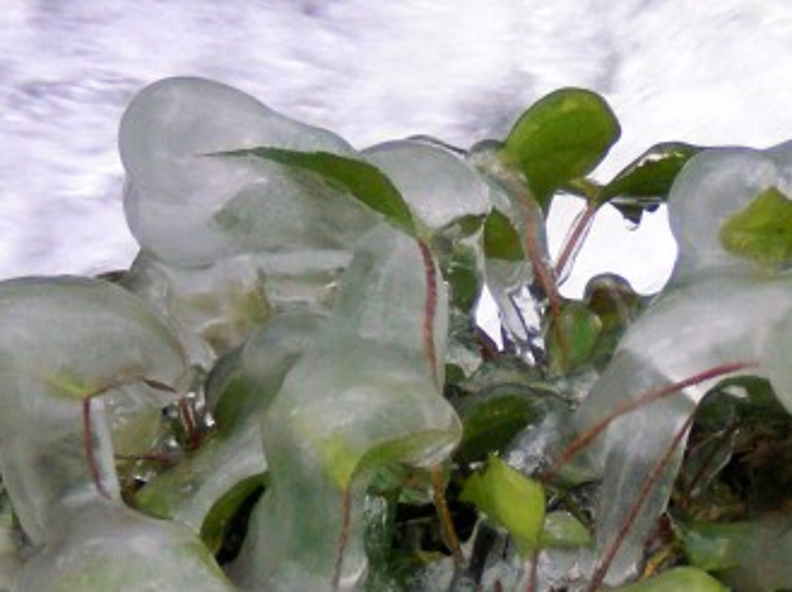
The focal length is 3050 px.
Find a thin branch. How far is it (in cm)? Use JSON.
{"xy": [639, 405], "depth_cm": 61.8}
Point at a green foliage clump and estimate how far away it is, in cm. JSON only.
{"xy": [562, 477], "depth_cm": 63.5}
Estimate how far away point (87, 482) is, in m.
0.622
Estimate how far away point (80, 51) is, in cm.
161.5
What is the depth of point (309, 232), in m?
0.646
